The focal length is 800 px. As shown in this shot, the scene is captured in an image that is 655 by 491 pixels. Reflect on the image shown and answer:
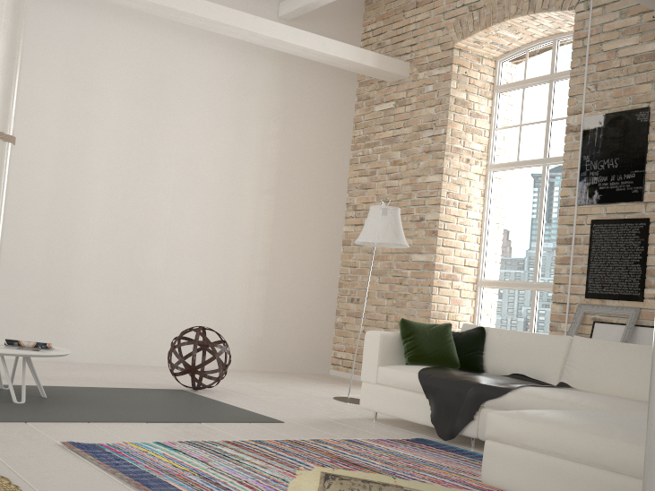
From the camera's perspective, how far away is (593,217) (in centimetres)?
733

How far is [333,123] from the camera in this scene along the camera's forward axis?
32.3 ft

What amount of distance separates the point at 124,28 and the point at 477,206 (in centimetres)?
424

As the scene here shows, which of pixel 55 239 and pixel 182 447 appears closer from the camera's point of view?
pixel 182 447

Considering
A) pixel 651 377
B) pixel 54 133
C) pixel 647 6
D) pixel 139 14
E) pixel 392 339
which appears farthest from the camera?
pixel 139 14

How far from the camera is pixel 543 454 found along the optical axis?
3651mm

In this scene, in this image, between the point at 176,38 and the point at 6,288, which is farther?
the point at 176,38

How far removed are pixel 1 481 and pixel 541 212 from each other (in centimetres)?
667

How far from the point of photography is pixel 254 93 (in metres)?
9.13

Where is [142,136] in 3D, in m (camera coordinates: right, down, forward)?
(-1.95, -1.15, 8.26)

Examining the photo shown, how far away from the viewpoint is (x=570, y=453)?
11.6 feet

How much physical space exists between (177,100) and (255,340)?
2.83 metres

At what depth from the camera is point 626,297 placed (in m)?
6.98

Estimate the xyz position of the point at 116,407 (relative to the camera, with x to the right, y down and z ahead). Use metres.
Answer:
(-1.41, 1.08, 5.18)

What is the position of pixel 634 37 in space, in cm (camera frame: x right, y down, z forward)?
(255, -175, 724)

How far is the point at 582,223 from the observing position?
24.3 feet

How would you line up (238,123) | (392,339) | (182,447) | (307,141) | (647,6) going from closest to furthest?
(182,447) → (392,339) → (647,6) → (238,123) → (307,141)

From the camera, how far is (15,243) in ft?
24.3

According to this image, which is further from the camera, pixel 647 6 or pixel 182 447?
pixel 647 6

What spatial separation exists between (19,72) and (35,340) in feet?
9.18

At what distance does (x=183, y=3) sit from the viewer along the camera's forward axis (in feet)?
24.8

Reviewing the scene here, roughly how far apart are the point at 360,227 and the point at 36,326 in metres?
4.02

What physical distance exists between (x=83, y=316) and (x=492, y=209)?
4549mm
